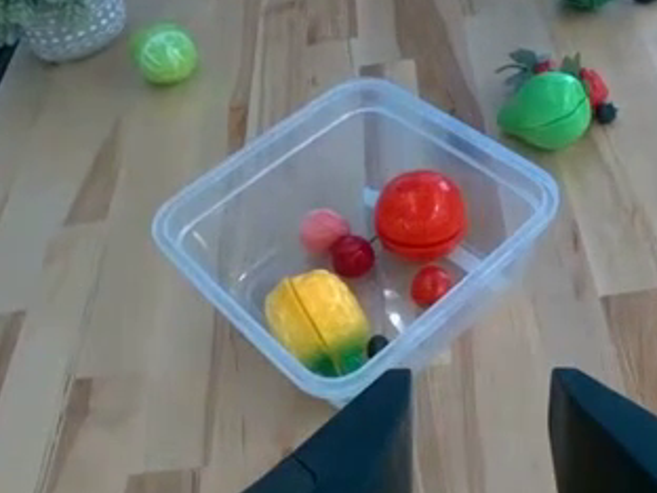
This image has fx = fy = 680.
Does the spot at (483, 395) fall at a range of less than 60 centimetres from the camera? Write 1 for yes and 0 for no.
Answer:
1
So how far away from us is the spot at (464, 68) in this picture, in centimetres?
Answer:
52.7 centimetres
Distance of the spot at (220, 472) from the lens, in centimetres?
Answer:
35.5 centimetres
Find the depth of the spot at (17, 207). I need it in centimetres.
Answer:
52.5 centimetres
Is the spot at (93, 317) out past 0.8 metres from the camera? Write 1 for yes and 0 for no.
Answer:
0
